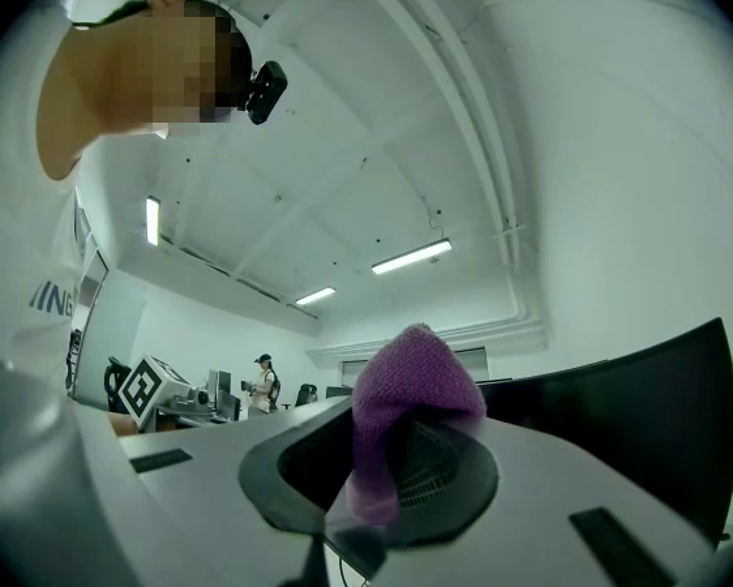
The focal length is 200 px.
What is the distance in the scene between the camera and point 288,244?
3.470 meters

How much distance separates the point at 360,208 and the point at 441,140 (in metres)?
1.376

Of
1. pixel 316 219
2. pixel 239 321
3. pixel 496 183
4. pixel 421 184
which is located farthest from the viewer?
pixel 239 321

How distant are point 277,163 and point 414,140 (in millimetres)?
1631

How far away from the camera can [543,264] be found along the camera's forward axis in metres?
2.114

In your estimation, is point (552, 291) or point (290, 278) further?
point (290, 278)

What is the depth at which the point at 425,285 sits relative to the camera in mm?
3945

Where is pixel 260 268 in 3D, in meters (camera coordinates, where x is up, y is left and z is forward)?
(0.594, 2.427, 4.191)

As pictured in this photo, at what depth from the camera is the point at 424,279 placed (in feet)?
13.084

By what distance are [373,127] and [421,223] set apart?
1537 mm

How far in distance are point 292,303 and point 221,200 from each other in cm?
337.3

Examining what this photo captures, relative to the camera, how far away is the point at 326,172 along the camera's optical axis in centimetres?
218.2

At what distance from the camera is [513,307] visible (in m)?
2.736

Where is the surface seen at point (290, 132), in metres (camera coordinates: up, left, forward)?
(1.765, 0.836, 1.745)

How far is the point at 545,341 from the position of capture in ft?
7.906

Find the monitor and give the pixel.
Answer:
(654, 418)

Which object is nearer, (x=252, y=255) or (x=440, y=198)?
(x=440, y=198)

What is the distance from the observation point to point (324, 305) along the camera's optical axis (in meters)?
5.671

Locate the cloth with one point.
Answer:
[408, 385]
